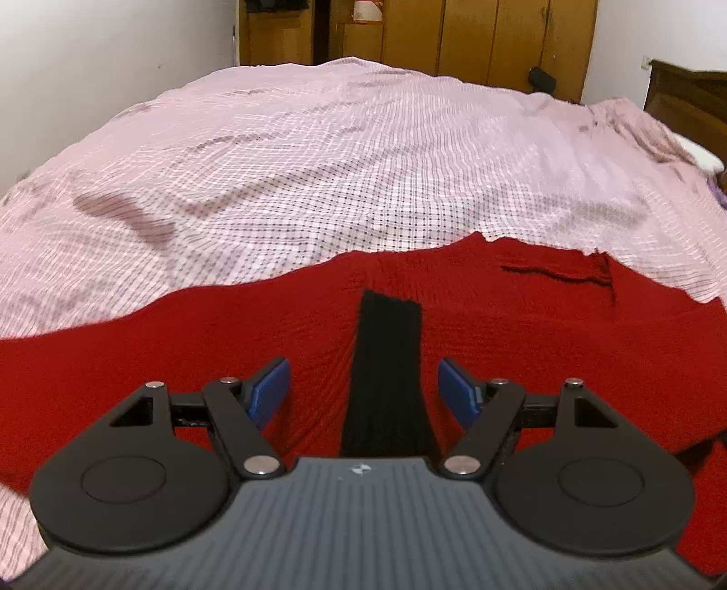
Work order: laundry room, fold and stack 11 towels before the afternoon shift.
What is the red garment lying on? The red garment is lying on a pale checked sheet.
For this image, determine the depth of the pink checked bedsheet at pixel (318, 173). Report lengths in meters. 0.347 m.
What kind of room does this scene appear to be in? A bedroom
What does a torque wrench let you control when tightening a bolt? It lets you control how much turning force is applied to the bolt.
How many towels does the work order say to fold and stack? The work order says to fold and stack 11 towels.
distance camera pixel (624, 142)
Report lengths in meters. 0.723 m.
Is it the case that pixel (583, 122) is closer to the camera than the red knit garment at pixel (227, 345)? No.
What depth does the camera see pixel (596, 88) at in meters? 1.761 m.
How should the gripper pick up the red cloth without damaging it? Pinch a fold gently and lift slowly
